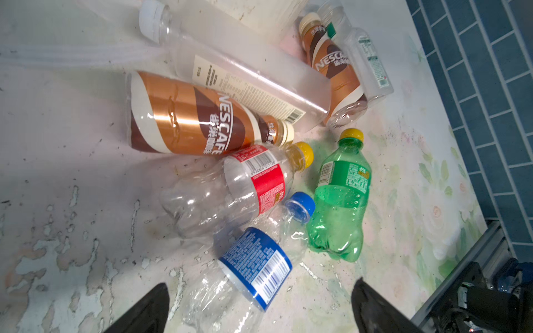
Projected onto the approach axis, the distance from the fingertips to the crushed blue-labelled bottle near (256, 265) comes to 46 mm.
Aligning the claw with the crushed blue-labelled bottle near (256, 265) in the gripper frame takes 1 mm to the left and 37 mm down.
